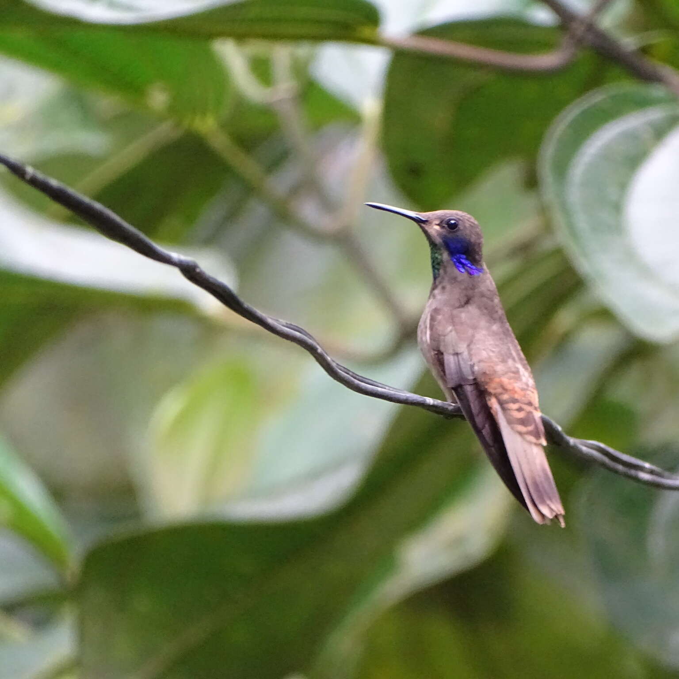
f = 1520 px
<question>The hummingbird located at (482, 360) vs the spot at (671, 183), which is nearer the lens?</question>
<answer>hummingbird located at (482, 360)</answer>
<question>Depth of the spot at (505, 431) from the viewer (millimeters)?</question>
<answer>419</answer>
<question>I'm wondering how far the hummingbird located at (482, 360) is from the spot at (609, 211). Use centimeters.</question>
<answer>20.3</answer>
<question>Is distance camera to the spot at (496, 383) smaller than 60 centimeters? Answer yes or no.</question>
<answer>Yes</answer>
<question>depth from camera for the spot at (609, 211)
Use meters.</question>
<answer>0.628</answer>
